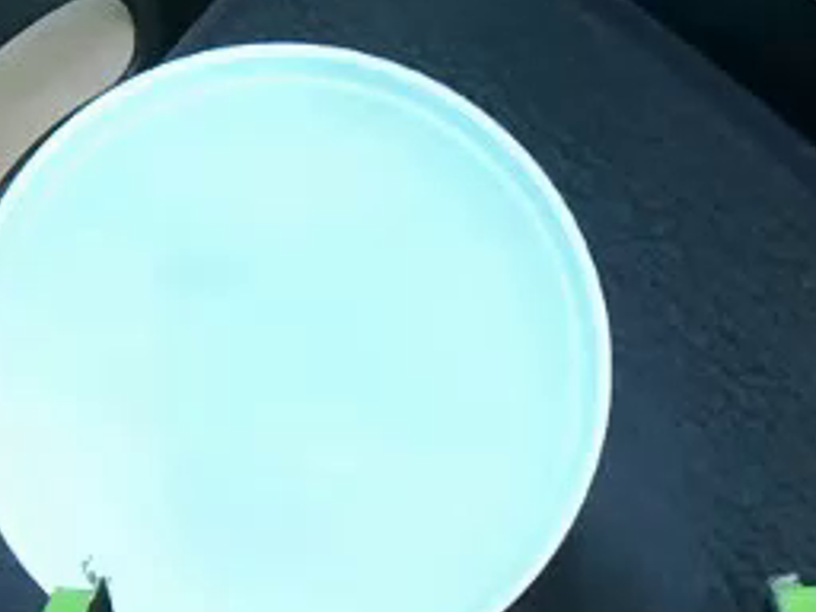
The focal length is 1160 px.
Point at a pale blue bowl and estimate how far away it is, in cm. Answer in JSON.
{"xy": [285, 358], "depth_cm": 19.2}
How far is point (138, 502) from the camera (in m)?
0.185
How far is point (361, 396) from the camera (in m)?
0.192
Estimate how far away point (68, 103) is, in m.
0.252
